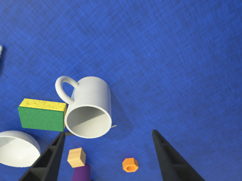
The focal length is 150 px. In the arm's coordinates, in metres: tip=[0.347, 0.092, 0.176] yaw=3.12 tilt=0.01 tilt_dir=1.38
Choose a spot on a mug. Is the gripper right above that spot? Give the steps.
Mug: pixel (87, 115)
Going straight down, the gripper lands at: (107, 49)
Offset right in the picture ≈ -0.042 m
Offset up in the picture ≈ -0.119 m
Picture right, in the arm's axes = (cos(yaw), sin(yaw)) = (cos(3.12), sin(3.12)) = (-1.000, 0.022)
Picture up, in the arm's axes = (-sin(yaw), cos(yaw)) = (-0.022, -1.000)
Move = offset right × picture right + offset up × picture up = -0.042 × (-1.000, 0.022) + (-0.119) × (-0.022, -1.000) = (0.045, 0.118) m
New position = tip + move = (0.347, 0.092) + (0.045, 0.118) = (0.392, 0.210) m
Distance to move = √(0.045² + 0.118²) = 0.126 m
Lined up (within 0.02 m)? 0.126 ≥ 0.02, so no
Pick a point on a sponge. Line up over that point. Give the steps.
Sponge: pixel (42, 114)
Going straight down, the gripper lands at: (107, 49)
Offset right in the picture ≈ -0.129 m
Offset up in the picture ≈ -0.117 m
Picture right, in the arm's axes = (cos(yaw), sin(yaw)) = (cos(3.12), sin(3.12)) = (-1.000, 0.022)
Picture up, in the arm's axes = (-sin(yaw), cos(yaw)) = (-0.022, -1.000)
Move = offset right × picture right + offset up × picture up = -0.129 × (-1.000, 0.022) + (-0.117) × (-0.022, -1.000) = (0.132, 0.114) m
New position = tip + move = (0.347, 0.092) + (0.132, 0.114) = (0.479, 0.206) m
Distance to move = √(0.132² + 0.114²) = 0.174 m
Lined up already (within 0.02 m)? 0.174 ≥ 0.02, so no
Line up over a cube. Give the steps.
Cube: pixel (76, 157)
Going straight down, the gripper lands at: (107, 49)
Offset right in the picture ≈ -0.081 m
Offset up in the picture ≈ -0.264 m
Picture right, in the arm's axes = (cos(yaw), sin(yaw)) = (cos(3.12), sin(3.12)) = (-1.000, 0.022)
Picture up, in the arm's axes = (-sin(yaw), cos(yaw)) = (-0.022, -1.000)
Move = offset right × picture right + offset up × picture up = -0.081 × (-1.000, 0.022) + (-0.264) × (-0.022, -1.000) = (0.087, 0.262) m
New position = tip + move = (0.347, 0.092) + (0.087, 0.262) = (0.434, 0.354) m
Distance to move = √(0.087² + 0.262²) = 0.276 m
Lined up already (within 0.02 m)? 0.276 ≥ 0.02, so no
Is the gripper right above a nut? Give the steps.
Nut: pixel (129, 163)
Going straight down, the gripper lands at: (107, 49)
Offset right in the picture ≈ 0.056 m
Offset up in the picture ≈ -0.316 m
Picture right, in the arm's axes = (cos(yaw), sin(yaw)) = (cos(3.12), sin(3.12)) = (-1.000, 0.022)
Picture up, in the arm's axes = (-sin(yaw), cos(yaw)) = (-0.022, -1.000)
Move = offset right × picture right + offset up × picture up = 0.056 × (-1.000, 0.022) + (-0.316) × (-0.022, -1.000) = (-0.049, 0.317) m
New position = tip + move = (0.347, 0.092) + (-0.049, 0.317) = (0.298, 0.409) m
Distance to move = √((-0.049)² + 0.317²) = 0.321 m
Lined up (within 0.02 m)? 0.321 ≥ 0.02, so no
